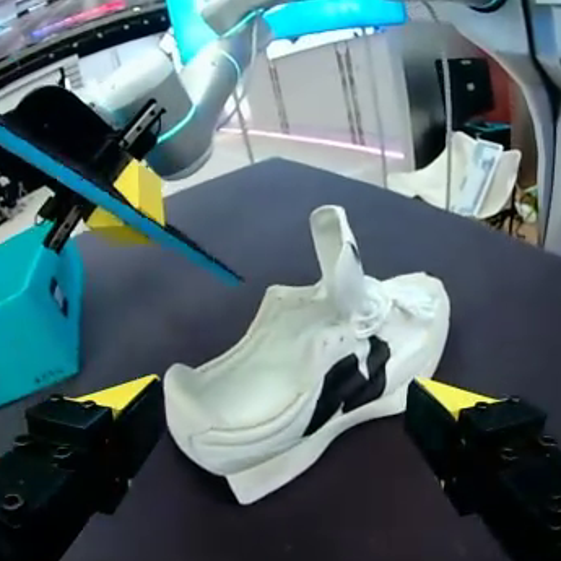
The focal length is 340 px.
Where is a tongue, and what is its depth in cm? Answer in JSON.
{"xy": [332, 234], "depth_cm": 25.2}
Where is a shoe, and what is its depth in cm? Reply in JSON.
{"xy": [329, 356], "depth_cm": 22.4}
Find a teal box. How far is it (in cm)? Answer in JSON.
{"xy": [15, 300], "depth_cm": 30.6}
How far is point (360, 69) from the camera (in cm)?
329.1
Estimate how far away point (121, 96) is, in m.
0.291
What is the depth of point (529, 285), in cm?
36.0
